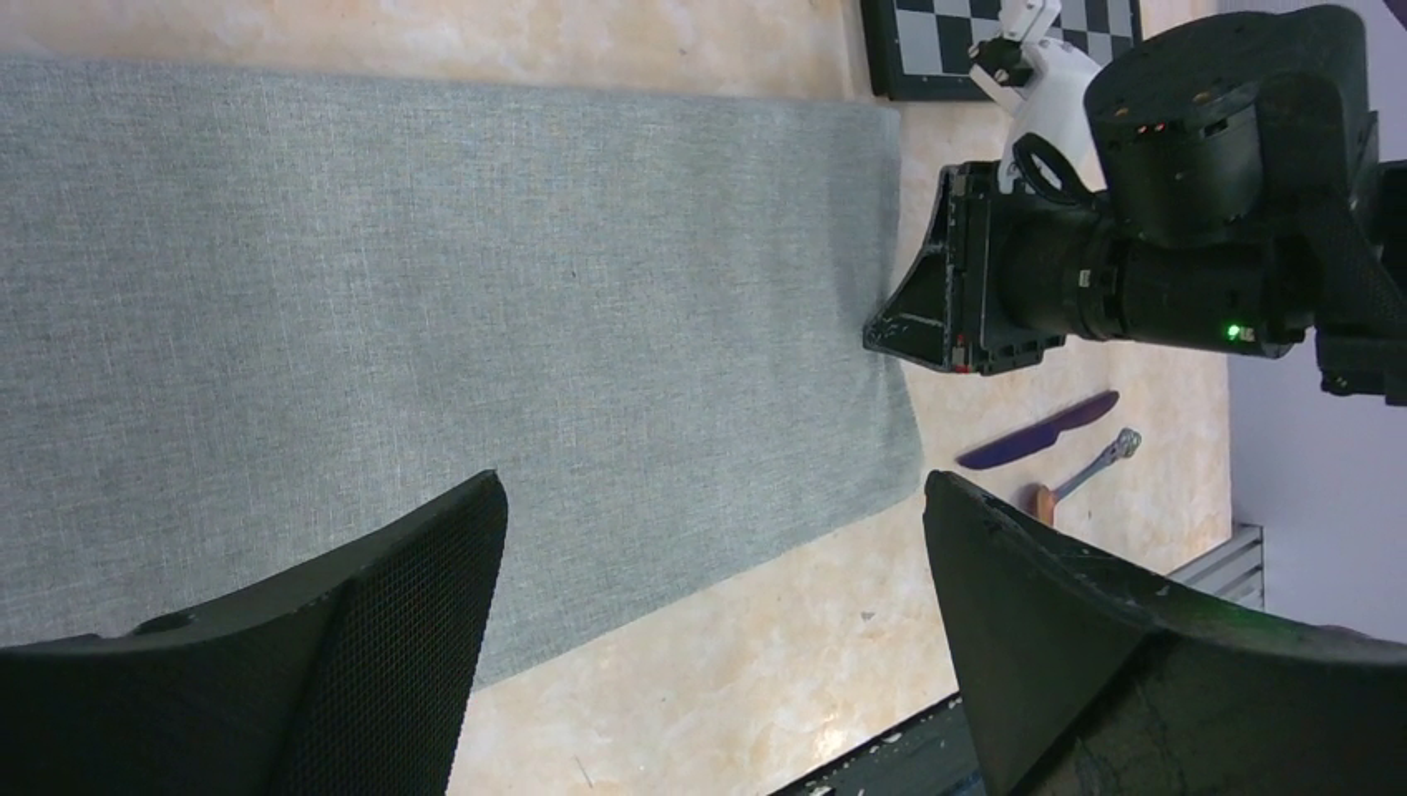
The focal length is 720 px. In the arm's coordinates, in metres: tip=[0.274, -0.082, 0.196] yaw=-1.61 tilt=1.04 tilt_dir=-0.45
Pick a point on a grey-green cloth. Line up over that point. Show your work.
Grey-green cloth: pixel (374, 289)
Going straight down, the gripper lands at: (473, 459)
Offset right in the picture ≈ -0.040 m
Offset up in the picture ≈ 0.066 m
Picture right, in the arm's axes = (cos(yaw), sin(yaw)) = (cos(-1.61), sin(-1.61)) = (-0.039, -0.999)
Picture up, in the arm's axes = (-sin(yaw), cos(yaw)) = (0.999, -0.039)
Move = offset right · picture right + offset up · picture up = -0.040 · (-0.039, -0.999) + 0.066 · (0.999, -0.039) = (0.067, 0.037) m
Target = tip + move = (0.274, -0.082) + (0.067, 0.037) = (0.341, -0.045) m
Distance to move = √(0.067² + 0.037²) = 0.077 m
Lined up before the move (within 0.02 m)? 0.077 ≥ 0.02, so no
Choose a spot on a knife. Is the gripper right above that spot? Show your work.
Knife: pixel (1027, 440)
Going straight down, the gripper lands at: (473, 459)
Offset right in the picture ≈ 0.404 m
Offset up in the picture ≈ 0.004 m
Picture right, in the arm's axes = (cos(yaw), sin(yaw)) = (cos(-1.61), sin(-1.61)) = (-0.039, -0.999)
Picture up, in the arm's axes = (-sin(yaw), cos(yaw)) = (0.999, -0.039)
Move = offset right · picture right + offset up · picture up = 0.404 · (-0.039, -0.999) + 0.004 · (0.999, -0.039) = (-0.012, -0.404) m
Target = tip + move = (0.274, -0.082) + (-0.012, -0.404) = (0.262, -0.486) m
Distance to move = √((-0.012)² + (-0.404)²) = 0.404 m
Lined up (within 0.02 m)? 0.404 ≥ 0.02, so no
